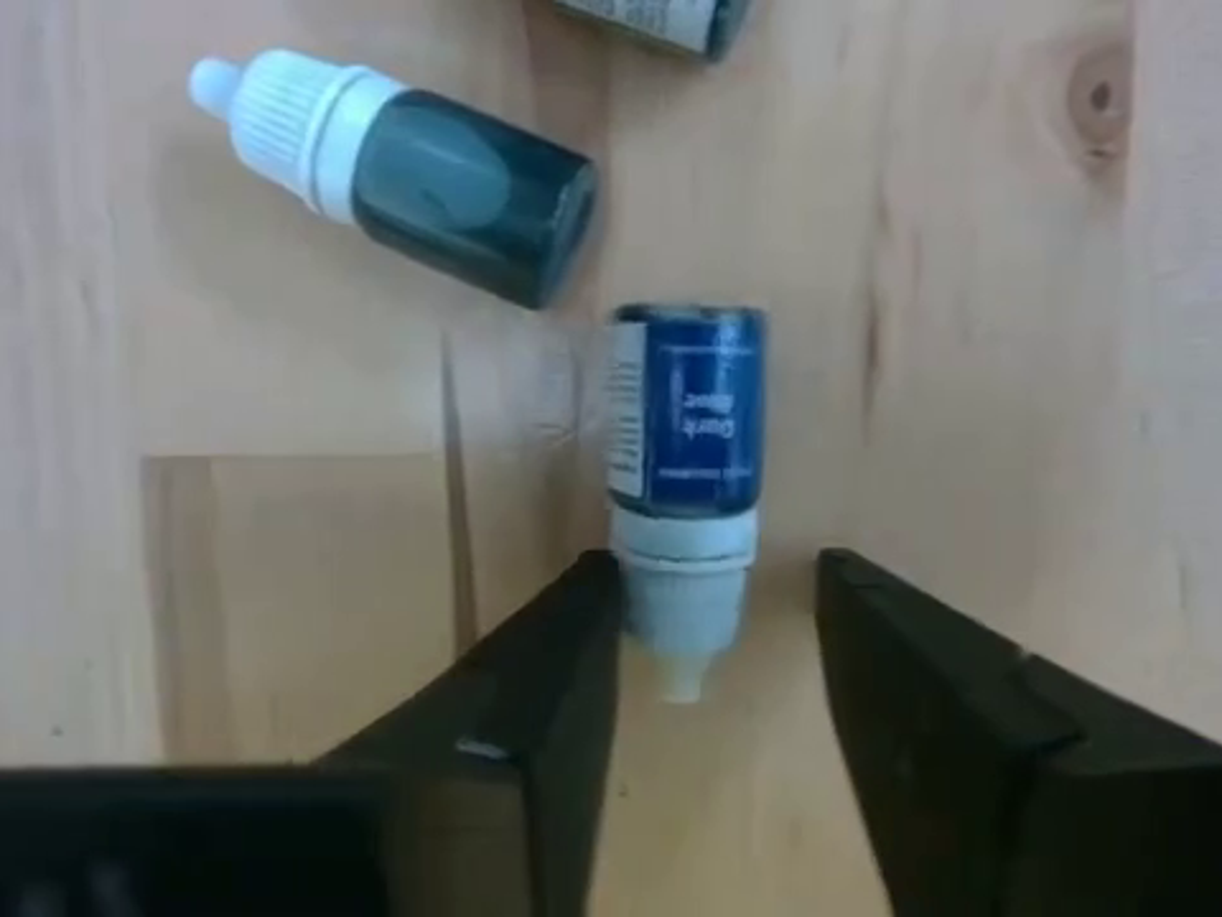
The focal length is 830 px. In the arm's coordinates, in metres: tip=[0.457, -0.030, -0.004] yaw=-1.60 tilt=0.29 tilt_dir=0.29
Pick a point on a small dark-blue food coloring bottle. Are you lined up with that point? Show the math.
Small dark-blue food coloring bottle: at (686, 406)
Spot straight below the gripper: (735, 594)
Offset right in the image ≈ -0.006 m
Offset up in the image ≈ 0.025 m
Image right, in the arm's axes = (cos(yaw), sin(yaw)) = (cos(-1.60), sin(-1.60)) = (-0.029, -1.000)
Image up, in the arm's axes = (-sin(yaw), cos(yaw)) = (1.000, -0.029)
Move = offset right · image right + offset up · image up = -0.006 · (-0.029, -1.000) + 0.025 · (1.000, -0.029) = (0.025, 0.005) m
New position = tip + move = (0.457, -0.030) + (0.025, 0.005) = (0.482, -0.025) m
Distance to move = √(0.025² + 0.005²) = 0.025 m
Lined up (within 0.02 m)? 0.025 ≥ 0.02, so no
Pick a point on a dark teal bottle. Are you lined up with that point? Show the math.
Dark teal bottle: at (444, 187)
Spot straight below the gripper: (735, 594)
Offset right in the image ≈ -0.032 m
Offset up in the image ≈ 0.048 m
Image right, in the arm's axes = (cos(yaw), sin(yaw)) = (cos(-1.60), sin(-1.60)) = (-0.029, -1.000)
Image up, in the arm's axes = (-sin(yaw), cos(yaw)) = (1.000, -0.029)
Move = offset right · image right + offset up · image up = -0.032 · (-0.029, -1.000) + 0.048 · (1.000, -0.029) = (0.049, 0.031) m
New position = tip + move = (0.457, -0.030) + (0.049, 0.031) = (0.506, 0.001) m
Distance to move = √(0.049² + 0.031²) = 0.058 m
Lined up (within 0.02 m)? 0.058 ≥ 0.02, so no
